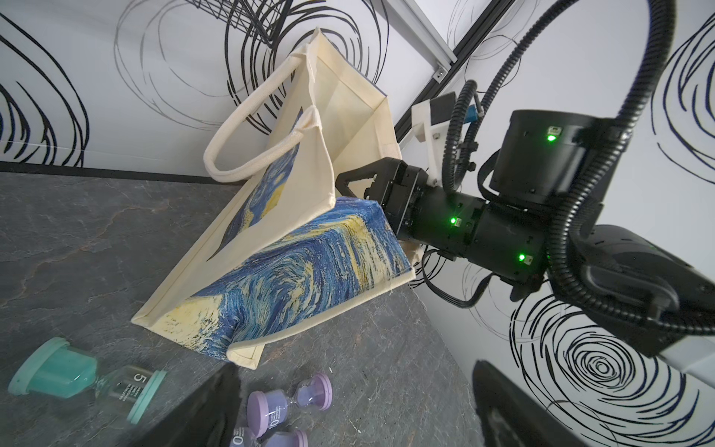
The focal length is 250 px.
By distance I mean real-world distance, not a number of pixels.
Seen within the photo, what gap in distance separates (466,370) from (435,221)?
23.80 inches

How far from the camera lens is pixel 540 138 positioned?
6.61 inches

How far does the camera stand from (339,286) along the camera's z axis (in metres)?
0.23

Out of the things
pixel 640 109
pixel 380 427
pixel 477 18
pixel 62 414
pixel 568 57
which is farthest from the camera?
pixel 477 18

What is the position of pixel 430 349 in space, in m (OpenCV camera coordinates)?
(0.176, 0.272, 0.585)

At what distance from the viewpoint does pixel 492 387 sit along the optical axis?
0.262ft

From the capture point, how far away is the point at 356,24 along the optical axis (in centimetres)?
44.6

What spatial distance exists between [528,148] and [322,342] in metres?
0.39

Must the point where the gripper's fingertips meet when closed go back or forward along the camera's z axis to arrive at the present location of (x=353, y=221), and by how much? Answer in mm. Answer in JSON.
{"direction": "forward", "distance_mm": 124}

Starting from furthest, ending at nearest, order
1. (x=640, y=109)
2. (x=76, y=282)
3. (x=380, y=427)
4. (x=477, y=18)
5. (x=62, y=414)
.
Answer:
1. (x=477, y=18)
2. (x=380, y=427)
3. (x=76, y=282)
4. (x=62, y=414)
5. (x=640, y=109)

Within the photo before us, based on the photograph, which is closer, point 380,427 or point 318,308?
point 318,308

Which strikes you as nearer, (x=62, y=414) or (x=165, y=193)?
(x=62, y=414)

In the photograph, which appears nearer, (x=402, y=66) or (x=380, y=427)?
(x=380, y=427)

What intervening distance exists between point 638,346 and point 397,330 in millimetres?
432

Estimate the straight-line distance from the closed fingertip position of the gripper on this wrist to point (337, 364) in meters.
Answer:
0.37

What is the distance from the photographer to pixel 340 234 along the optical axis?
0.762 feet

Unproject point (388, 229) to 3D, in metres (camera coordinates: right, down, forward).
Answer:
(0.028, 0.003, 0.212)

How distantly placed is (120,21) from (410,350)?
67.6 centimetres

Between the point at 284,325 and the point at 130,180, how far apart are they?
1.149 feet

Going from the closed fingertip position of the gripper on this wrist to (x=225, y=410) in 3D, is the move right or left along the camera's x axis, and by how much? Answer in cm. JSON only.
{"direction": "left", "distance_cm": 4.3}

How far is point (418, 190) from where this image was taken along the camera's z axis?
9.38 inches

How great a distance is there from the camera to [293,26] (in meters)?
0.40

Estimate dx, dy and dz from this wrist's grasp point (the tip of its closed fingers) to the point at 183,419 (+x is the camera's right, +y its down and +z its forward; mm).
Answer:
(-45, -3, -30)

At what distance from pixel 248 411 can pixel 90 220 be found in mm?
312

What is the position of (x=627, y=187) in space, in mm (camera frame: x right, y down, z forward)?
(500, -66, 458)

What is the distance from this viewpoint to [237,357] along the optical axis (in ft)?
1.09

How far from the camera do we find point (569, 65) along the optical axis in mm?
495
